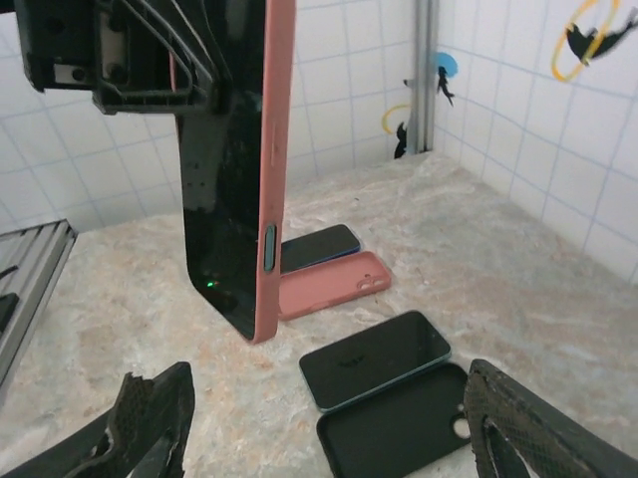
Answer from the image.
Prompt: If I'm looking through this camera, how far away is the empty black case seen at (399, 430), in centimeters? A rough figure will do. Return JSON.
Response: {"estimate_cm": 33}

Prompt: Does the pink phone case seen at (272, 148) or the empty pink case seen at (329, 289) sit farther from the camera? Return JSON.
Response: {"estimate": "empty pink case"}

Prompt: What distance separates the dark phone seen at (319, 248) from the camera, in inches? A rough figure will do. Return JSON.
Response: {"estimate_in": 22}

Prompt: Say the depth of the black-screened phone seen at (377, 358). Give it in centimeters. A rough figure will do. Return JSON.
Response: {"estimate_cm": 39}

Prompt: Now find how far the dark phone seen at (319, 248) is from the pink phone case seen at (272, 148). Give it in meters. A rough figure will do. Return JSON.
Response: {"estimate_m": 0.42}

